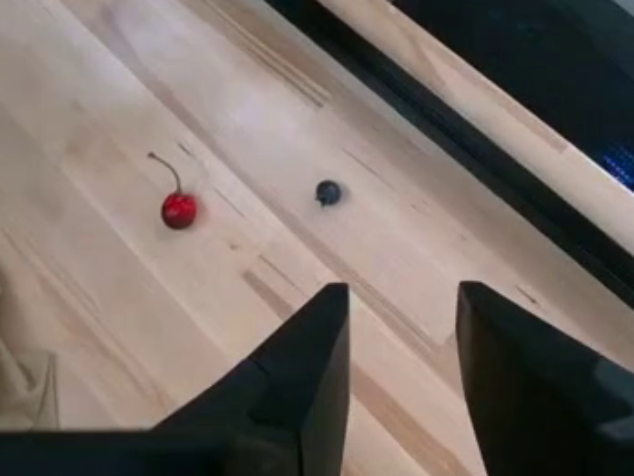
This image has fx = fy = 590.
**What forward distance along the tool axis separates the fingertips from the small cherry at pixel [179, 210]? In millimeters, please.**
255 millimeters more.

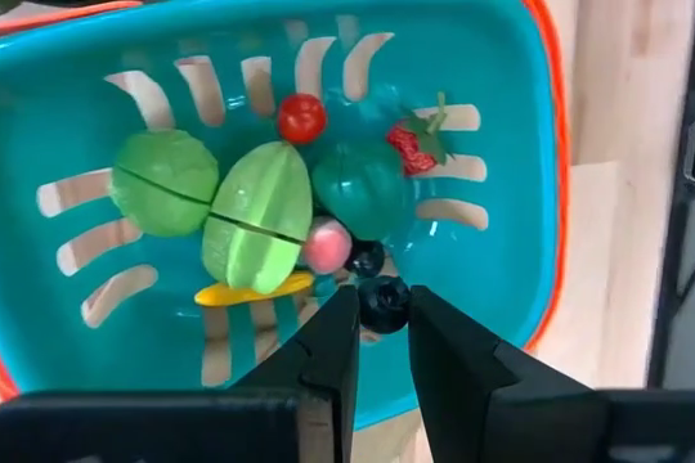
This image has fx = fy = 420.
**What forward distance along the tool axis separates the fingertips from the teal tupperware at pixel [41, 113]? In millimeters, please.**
54 millimeters more.

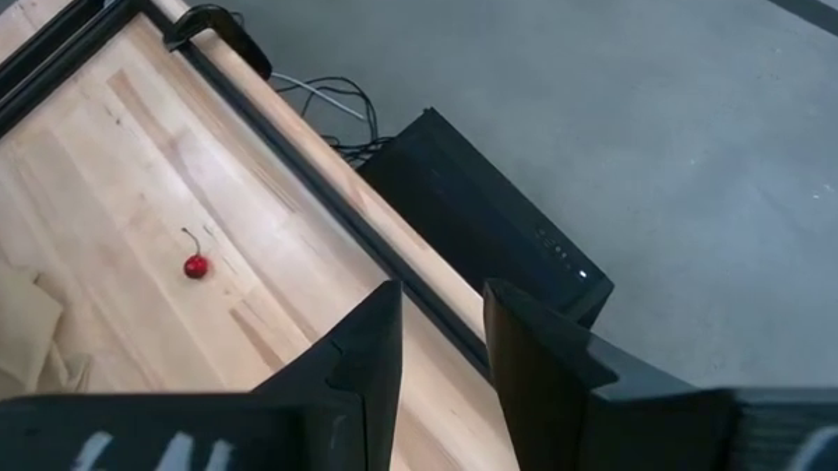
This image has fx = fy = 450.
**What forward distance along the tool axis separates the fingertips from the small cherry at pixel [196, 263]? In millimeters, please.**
318 millimeters more.

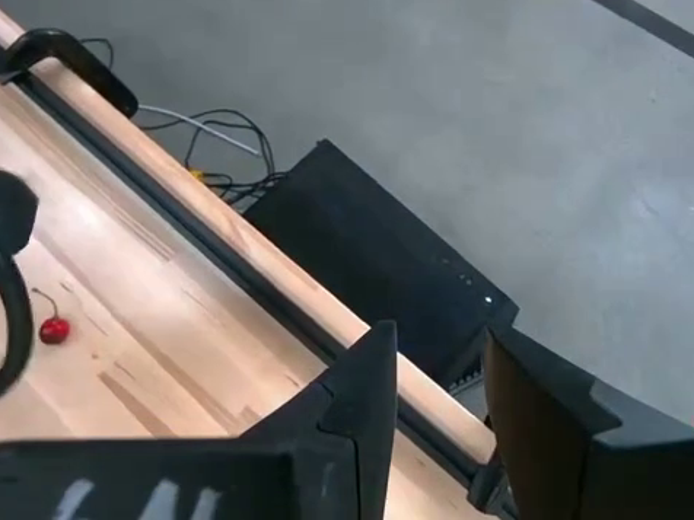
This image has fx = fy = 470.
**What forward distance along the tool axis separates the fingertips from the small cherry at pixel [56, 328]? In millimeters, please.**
270 millimeters more.

